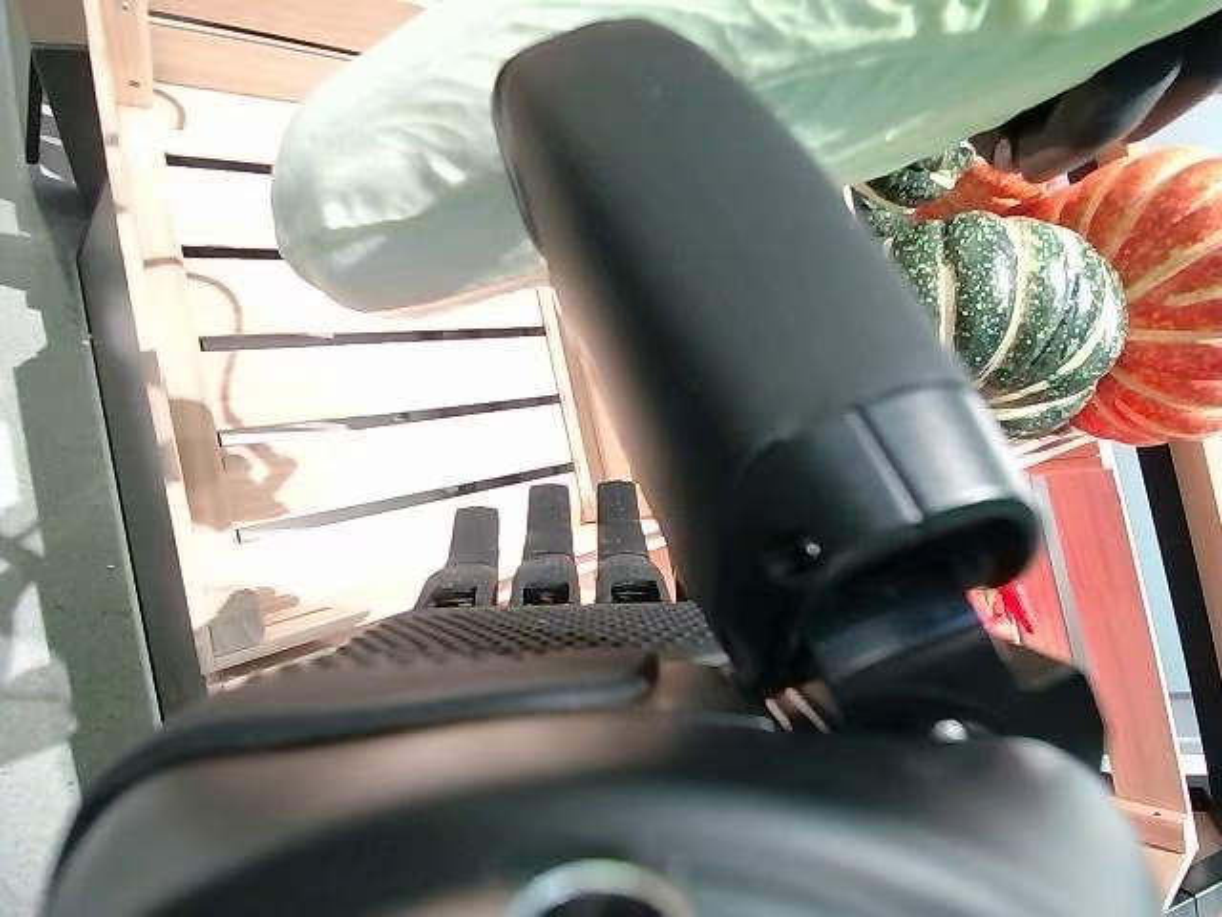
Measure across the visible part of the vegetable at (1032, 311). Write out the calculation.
Actual span ≈ 15.1 cm
Edge pixels: (963, 214), (1091, 395)
Span in pixels = √((1091 - 963)² + (395 - 214)²) = 222 px
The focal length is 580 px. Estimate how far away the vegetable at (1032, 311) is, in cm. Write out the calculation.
Depth = focal length · actual span / span in pixels = 580 · 15.1 / 222 = 39.5 cm
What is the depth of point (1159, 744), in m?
0.562
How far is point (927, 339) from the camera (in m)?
0.057
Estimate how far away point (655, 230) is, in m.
0.065
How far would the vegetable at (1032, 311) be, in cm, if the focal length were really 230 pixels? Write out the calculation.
Depth = focal length · actual span / span in pixels = 230 · 15.1 / 222 = 15.6 cm
